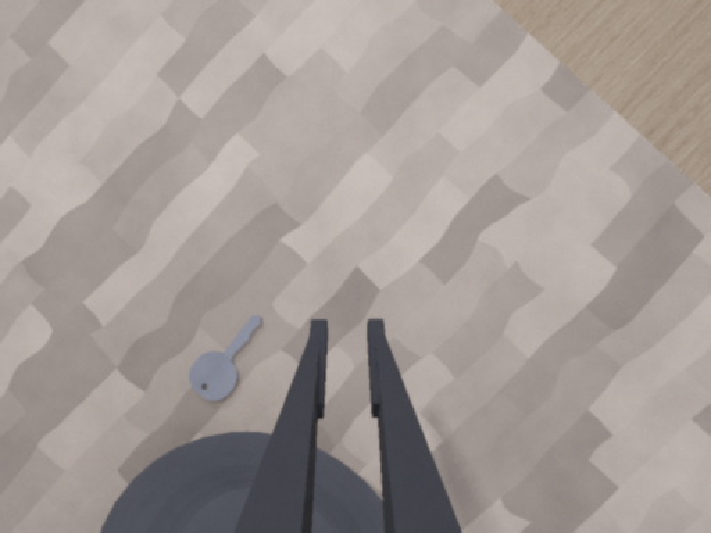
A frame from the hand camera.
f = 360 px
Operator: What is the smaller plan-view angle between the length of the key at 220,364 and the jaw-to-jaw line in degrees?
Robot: 52°.
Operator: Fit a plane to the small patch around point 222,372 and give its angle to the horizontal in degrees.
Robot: 0°.
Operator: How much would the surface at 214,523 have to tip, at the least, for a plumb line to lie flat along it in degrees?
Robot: 90°.
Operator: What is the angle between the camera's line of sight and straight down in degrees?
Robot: 3°.
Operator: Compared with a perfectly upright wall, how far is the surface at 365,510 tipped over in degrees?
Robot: 68°.
